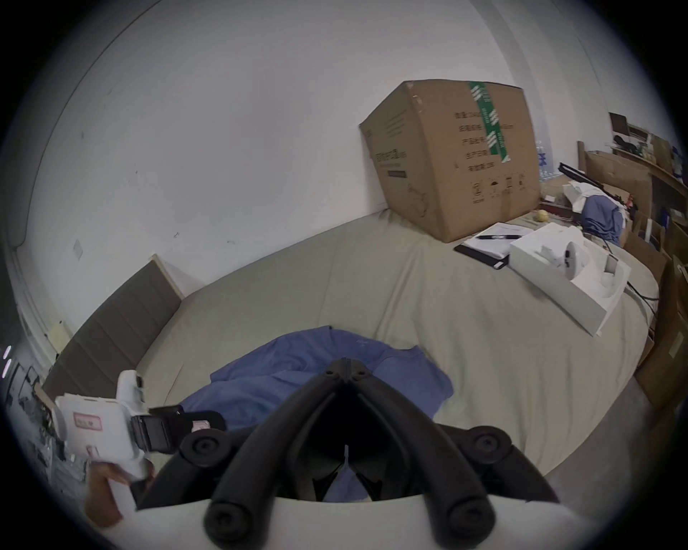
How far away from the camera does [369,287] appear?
0.527 m

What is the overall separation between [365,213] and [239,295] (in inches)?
30.84

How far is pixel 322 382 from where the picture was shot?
8.1cm

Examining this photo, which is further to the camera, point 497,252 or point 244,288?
point 244,288

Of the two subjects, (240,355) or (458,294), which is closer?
(458,294)

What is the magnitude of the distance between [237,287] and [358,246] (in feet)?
1.929

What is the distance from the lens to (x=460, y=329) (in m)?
0.323

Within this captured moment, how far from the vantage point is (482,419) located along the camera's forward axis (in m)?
0.185

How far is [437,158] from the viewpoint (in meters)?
0.462

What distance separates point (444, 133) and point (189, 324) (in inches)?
47.13

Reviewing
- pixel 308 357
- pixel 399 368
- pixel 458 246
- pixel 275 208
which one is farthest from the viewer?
pixel 275 208

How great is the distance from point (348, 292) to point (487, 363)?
0.372 m

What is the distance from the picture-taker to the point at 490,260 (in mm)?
433

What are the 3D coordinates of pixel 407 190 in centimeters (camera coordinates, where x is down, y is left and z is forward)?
(-33.0, -24.7, 72.1)

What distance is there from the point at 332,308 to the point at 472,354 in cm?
33.3

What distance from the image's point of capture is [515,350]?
240mm

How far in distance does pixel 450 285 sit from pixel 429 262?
0.391 feet

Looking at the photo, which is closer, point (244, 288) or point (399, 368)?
point (399, 368)

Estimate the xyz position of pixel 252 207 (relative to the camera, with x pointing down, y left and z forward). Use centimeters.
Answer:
(-37.6, 50.1, 101.0)

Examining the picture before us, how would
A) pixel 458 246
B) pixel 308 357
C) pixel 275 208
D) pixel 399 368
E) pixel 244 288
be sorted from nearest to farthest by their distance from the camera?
pixel 399 368 → pixel 308 357 → pixel 458 246 → pixel 244 288 → pixel 275 208

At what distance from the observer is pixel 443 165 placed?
1.550ft

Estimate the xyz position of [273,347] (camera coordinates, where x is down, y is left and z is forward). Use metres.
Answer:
(0.163, 0.158, 0.428)

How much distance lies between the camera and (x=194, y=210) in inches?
37.40
